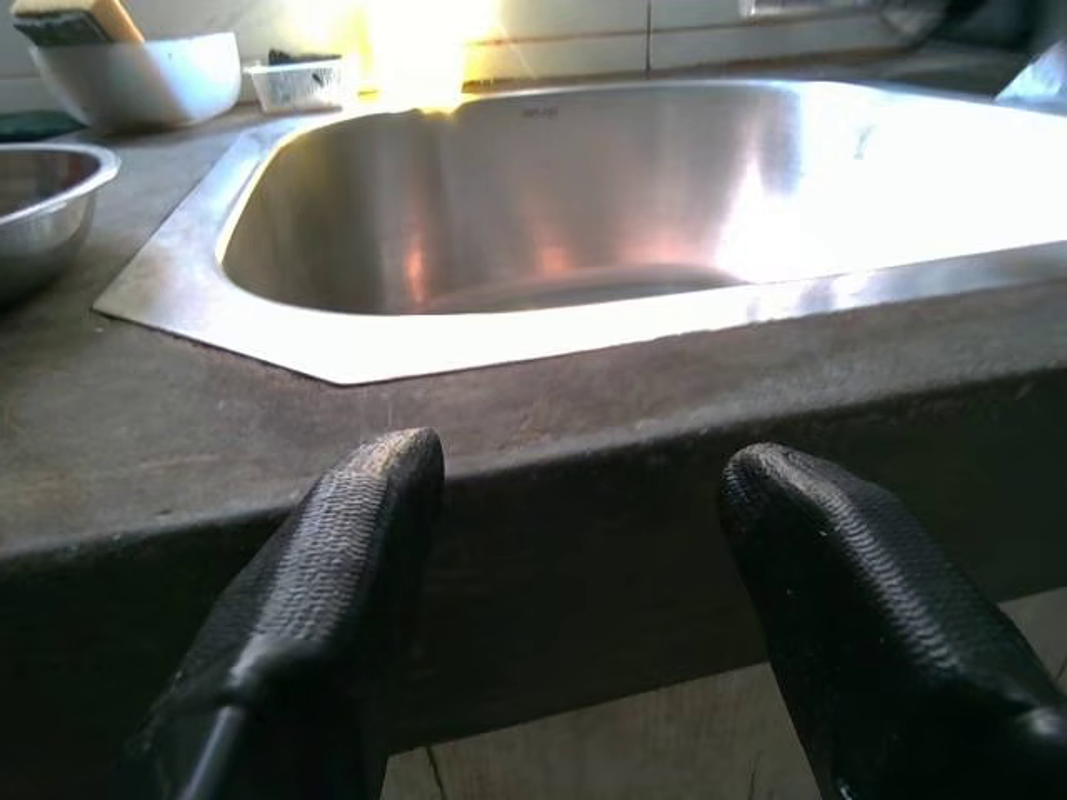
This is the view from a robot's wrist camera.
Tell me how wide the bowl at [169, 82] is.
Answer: approximately 53 mm
